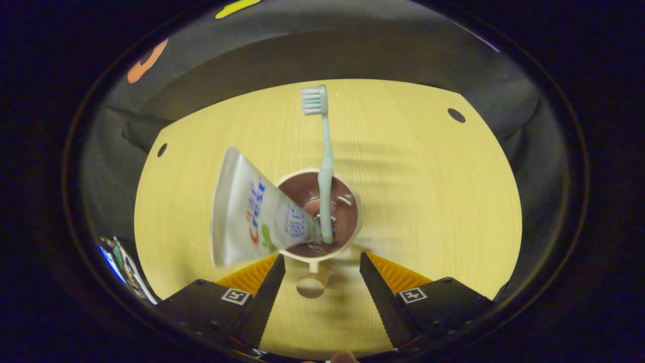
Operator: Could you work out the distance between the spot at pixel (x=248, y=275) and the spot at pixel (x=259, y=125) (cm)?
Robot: roughly 28.6 centimetres
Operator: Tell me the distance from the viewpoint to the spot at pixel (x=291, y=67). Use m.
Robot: Depth: 0.272 metres.
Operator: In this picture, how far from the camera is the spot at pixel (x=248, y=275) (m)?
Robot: Roughly 0.093 metres from the viewpoint.
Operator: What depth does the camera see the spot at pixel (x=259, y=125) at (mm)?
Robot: 275 millimetres, roughly.
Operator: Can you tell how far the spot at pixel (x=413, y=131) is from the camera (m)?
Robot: I'd estimate 0.247 metres.
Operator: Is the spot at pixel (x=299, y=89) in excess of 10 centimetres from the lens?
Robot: yes
